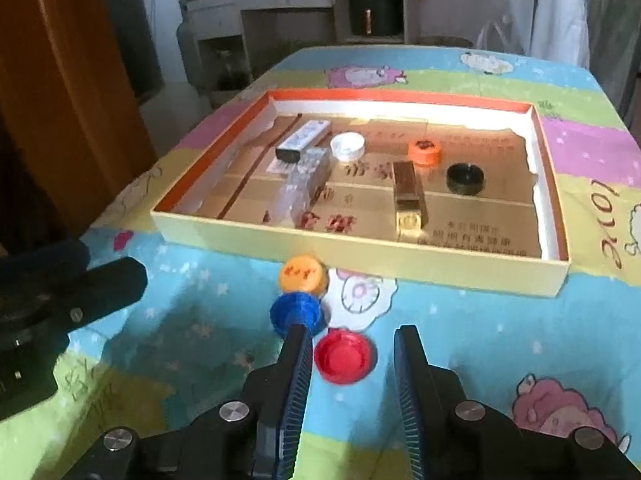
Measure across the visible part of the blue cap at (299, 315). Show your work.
Real size ≈ 3.3 cm
Edge pixels: (270, 315), (324, 315)
Size in pixels = 324 - 270 = 54 px
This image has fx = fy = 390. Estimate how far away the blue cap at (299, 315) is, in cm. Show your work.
Depth = focal length · real size / size in pixels = 390 · 3.3 / 54 = 23.8 cm
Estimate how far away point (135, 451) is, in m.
0.061
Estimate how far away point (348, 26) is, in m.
1.663
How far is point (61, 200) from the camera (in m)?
0.296
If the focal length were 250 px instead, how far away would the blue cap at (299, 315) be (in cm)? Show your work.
Depth = focal length · real size / size in pixels = 250 · 3.3 / 54 = 15.3 cm
